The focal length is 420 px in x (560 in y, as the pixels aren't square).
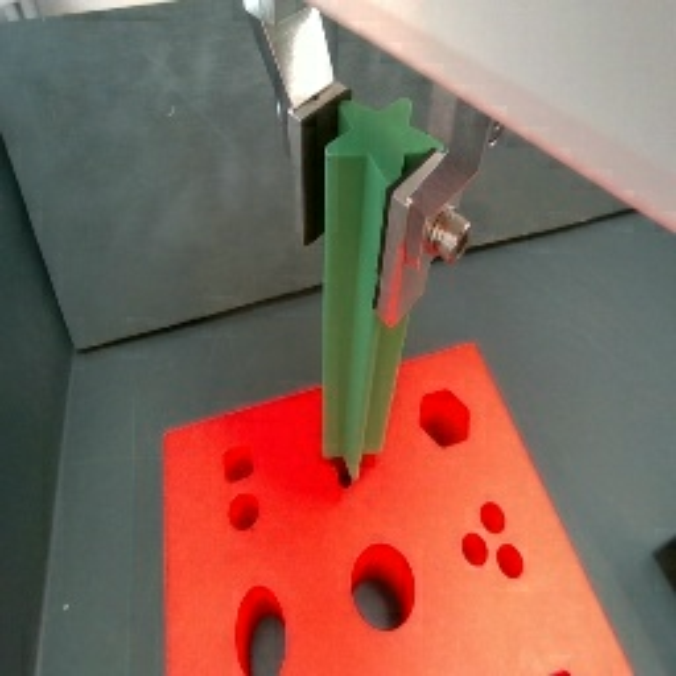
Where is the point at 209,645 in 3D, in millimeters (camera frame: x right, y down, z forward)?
(-63, 120, 215)

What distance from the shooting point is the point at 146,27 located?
1.123 feet

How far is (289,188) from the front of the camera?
0.39 meters

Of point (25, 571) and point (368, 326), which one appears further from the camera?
point (25, 571)

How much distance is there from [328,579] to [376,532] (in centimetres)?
3.5

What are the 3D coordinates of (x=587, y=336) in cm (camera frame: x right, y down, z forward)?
(24.0, -0.3, 38.3)

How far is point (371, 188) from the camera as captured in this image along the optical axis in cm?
12.5

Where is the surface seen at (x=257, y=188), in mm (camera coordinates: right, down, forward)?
(-67, -105, 380)

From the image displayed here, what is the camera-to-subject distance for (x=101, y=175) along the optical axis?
351 mm

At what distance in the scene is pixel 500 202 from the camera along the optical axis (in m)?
0.43

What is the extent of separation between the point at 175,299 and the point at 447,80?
1.125ft

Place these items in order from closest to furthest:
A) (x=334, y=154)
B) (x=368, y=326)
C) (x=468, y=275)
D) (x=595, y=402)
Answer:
(x=334, y=154) < (x=368, y=326) < (x=595, y=402) < (x=468, y=275)

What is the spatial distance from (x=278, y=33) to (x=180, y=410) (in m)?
0.27

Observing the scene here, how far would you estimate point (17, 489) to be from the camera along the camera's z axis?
272 mm

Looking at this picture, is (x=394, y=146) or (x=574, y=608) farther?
(x=574, y=608)

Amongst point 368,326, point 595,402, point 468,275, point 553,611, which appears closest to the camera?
point 368,326

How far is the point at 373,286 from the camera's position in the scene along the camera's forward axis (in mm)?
138

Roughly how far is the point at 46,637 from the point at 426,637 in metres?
0.24

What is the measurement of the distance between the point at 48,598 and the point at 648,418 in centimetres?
46.3

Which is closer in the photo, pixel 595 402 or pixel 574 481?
pixel 574 481

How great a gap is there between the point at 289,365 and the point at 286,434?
0.309 feet

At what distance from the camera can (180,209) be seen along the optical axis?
36.9 centimetres

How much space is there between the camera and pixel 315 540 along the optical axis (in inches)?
9.55
